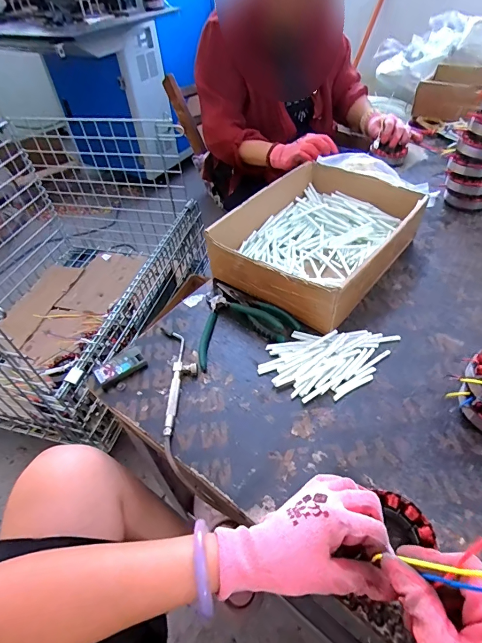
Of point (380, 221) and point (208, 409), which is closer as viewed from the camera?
point (208, 409)

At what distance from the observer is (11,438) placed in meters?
1.048

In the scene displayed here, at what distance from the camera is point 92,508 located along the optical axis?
397 mm

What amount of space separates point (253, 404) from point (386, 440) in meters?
0.162

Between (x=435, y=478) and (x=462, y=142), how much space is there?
2.000 feet

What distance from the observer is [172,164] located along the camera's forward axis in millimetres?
1178

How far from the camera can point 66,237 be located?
1.525 metres

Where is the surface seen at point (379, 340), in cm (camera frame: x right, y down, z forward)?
(19.5, 2.7, 52.0)

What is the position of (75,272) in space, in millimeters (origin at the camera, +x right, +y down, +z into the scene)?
(-633, -186, 1411)

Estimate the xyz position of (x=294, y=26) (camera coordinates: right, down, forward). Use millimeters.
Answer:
(129, -707, 885)

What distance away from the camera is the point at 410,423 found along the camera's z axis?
1.442 ft

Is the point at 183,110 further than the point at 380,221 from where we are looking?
Yes

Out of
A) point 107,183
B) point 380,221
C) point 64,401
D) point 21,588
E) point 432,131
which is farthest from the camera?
point 107,183

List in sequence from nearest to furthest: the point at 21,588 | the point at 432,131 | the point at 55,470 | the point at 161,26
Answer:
the point at 21,588
the point at 55,470
the point at 432,131
the point at 161,26

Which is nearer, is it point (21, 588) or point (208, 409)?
point (21, 588)

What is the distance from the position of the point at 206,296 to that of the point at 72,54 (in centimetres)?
125.6

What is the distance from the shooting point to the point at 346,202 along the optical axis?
2.299 ft

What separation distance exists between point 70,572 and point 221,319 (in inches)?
14.24

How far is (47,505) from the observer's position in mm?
384

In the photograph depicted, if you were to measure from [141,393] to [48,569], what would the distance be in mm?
230

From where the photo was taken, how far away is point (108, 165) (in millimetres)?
1206

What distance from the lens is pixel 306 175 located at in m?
0.720

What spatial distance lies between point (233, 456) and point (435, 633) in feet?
0.774
